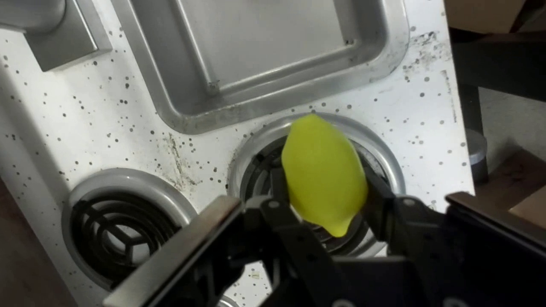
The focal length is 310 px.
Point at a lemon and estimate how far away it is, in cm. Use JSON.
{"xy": [322, 166], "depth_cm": 13.8}
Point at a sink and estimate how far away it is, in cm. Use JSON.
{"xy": [255, 108], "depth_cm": 23.0}
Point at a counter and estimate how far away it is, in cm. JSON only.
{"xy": [431, 140], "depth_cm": 22.7}
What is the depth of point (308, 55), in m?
0.266
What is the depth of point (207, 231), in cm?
10.6
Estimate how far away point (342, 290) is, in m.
0.074
